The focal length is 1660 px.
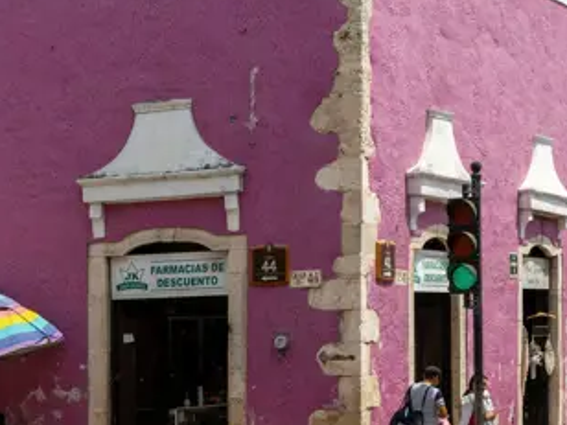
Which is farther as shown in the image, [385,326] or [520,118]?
[520,118]

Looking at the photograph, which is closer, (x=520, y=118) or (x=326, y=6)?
(x=326, y=6)

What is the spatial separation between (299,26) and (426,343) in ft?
14.2

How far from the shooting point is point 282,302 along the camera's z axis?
1862 cm

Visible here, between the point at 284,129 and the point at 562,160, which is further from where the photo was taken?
the point at 562,160

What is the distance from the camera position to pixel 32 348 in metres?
19.2

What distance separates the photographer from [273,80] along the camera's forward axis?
61.9 feet

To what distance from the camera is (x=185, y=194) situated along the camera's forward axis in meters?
19.1

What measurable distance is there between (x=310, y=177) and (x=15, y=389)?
178 inches

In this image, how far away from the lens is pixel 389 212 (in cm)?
1902

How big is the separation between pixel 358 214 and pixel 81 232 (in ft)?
11.4

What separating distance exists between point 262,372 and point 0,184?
414 centimetres

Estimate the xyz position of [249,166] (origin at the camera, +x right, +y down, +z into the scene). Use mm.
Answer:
(-387, -521, 18872)

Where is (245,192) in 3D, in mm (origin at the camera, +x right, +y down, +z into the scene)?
(-428, -229, 18876)

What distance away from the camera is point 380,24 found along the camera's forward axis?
18938 millimetres

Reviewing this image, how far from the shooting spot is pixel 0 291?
20.1 meters

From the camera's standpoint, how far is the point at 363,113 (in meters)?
18.4

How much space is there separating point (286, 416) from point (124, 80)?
4407 millimetres

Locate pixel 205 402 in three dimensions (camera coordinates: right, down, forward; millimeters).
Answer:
(-960, 2327, 20332)

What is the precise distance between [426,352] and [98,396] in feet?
13.4

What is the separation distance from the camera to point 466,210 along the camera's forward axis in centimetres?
1735
